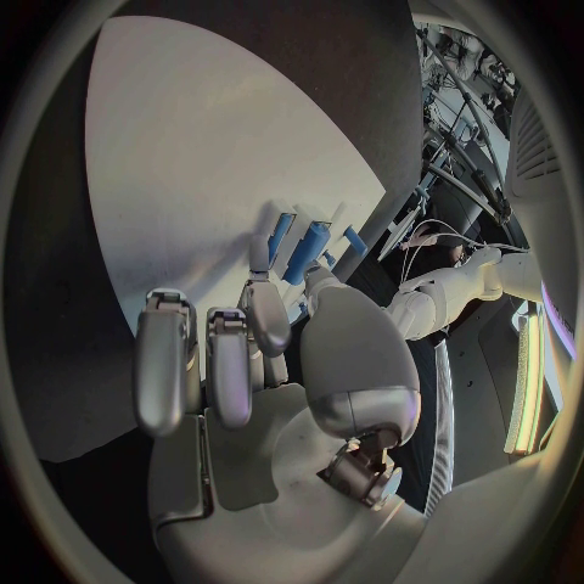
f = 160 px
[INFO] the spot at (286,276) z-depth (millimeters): 175
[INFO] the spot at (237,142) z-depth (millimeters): 74
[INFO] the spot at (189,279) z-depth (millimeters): 112
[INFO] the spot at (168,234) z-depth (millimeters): 79
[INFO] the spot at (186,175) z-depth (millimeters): 67
